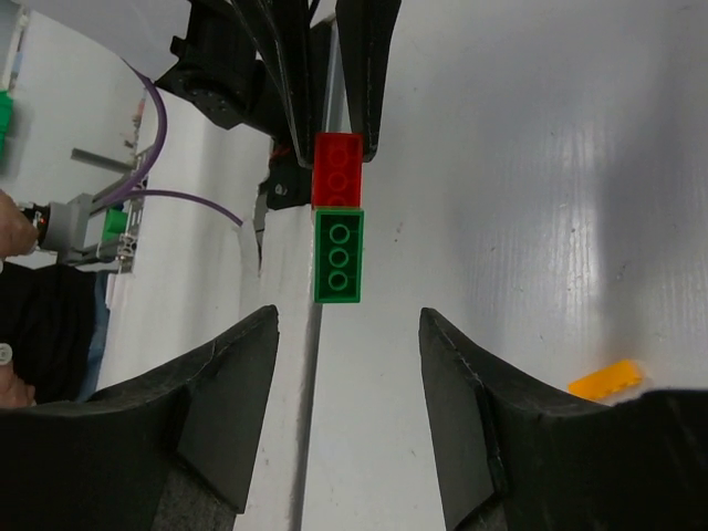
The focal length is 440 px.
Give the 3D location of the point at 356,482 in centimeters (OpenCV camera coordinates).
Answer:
(-0.5, 16.6, 32.7)

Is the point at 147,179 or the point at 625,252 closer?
the point at 625,252

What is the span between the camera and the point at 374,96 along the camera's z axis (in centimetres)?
13.6

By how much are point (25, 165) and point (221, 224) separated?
6.809 feet

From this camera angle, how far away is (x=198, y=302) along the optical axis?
0.573 meters

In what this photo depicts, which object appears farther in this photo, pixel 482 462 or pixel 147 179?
pixel 147 179

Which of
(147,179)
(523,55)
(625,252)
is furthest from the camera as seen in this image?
(147,179)

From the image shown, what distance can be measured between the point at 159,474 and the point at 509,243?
0.808ft

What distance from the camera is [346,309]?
0.368 meters

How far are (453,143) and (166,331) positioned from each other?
0.504 m

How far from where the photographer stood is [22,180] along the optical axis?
6.649ft

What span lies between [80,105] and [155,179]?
182.5cm

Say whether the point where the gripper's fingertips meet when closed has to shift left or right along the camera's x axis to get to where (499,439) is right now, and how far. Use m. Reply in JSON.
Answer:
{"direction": "right", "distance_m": 0.025}

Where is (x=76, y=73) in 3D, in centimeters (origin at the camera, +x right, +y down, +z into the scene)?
(-142.3, -94.1, 213.6)

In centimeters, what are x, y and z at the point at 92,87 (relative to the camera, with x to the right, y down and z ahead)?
(-136.8, -88.4, 217.2)

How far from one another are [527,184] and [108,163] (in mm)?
2190

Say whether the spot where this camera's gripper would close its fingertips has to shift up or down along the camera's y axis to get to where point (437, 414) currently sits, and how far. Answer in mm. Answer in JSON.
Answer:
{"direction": "down", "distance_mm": 22}

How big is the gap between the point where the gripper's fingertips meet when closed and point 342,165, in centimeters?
5.1

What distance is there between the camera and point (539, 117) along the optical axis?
27.6 cm

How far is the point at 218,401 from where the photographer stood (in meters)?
0.092

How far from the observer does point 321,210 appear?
13.8cm

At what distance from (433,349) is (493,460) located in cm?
5.7

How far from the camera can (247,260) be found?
0.500m

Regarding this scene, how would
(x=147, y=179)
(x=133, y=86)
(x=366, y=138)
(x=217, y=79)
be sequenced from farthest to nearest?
(x=133, y=86) > (x=147, y=179) > (x=217, y=79) > (x=366, y=138)

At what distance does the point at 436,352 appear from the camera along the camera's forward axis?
0.380ft

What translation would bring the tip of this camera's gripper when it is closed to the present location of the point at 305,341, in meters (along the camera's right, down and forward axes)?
(-0.046, 0.052, 0.243)

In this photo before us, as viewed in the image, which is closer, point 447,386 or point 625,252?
point 447,386
